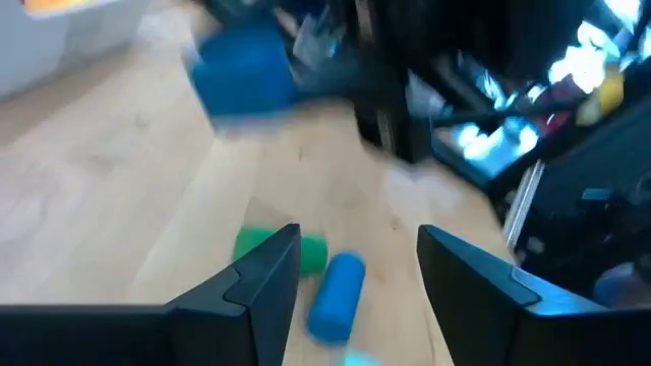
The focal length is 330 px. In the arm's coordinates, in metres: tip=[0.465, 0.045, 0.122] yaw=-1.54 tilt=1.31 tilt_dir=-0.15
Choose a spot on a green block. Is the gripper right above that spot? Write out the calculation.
Green block: pixel (251, 235)
Going straight down, the gripper lands: below the picture
Offset right in the picture ~ -0.009 m
Offset up in the picture ~ 0.075 m
Picture right, in the arm's axes = (cos(yaw), sin(yaw)) = (cos(-1.54), sin(-1.54)) = (0.031, -1.000)
Picture up, in the arm's axes = (-sin(yaw), cos(yaw)) = (1.000, 0.031)
Move = offset right * picture right + offset up * picture up = -0.009 * (0.031, -1.000) + 0.075 * (1.000, 0.031) = (0.075, 0.011) m
Goal = tip + move = (0.465, 0.045) + (0.075, 0.011) = (0.540, 0.056) m
Length of the move = sqrt(0.075**2 + 0.011**2) = 0.076 m
Lined up (within 0.02 m)? 0.076 >= 0.02, so no
